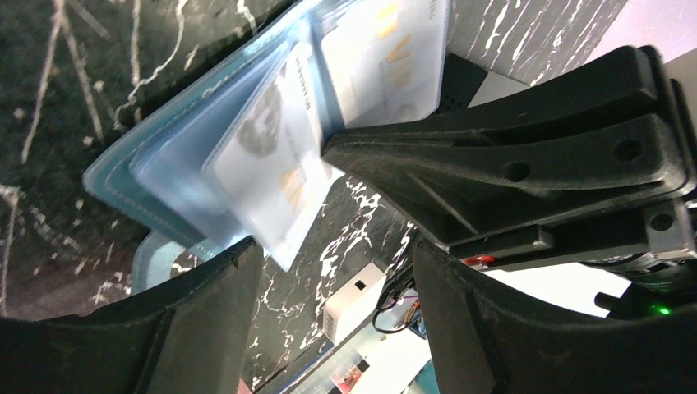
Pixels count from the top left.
To line up with the whitish credit card at (383, 47), the gripper must shift right.
In the pointing direction, the distance still to close between the jaws and the whitish credit card at (383, 47) is 5.0 centimeters.
